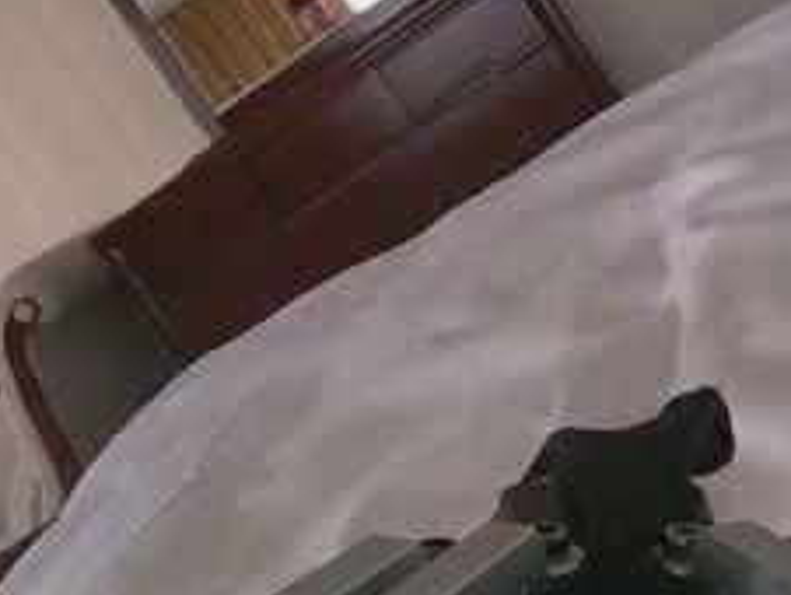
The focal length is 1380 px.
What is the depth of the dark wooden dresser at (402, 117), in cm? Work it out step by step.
True size ≈ 113.4 cm
Edges: (141, 289), (562, 13)
Size in the image = √((562 − 141)² + (289 − 13)²) = 503 px
Depth = focal length × true size / size in the image = 1380 × 113.4 / 503 = 311.1 cm
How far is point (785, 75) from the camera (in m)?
0.862
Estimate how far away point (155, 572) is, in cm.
74.5
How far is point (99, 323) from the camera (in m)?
3.106
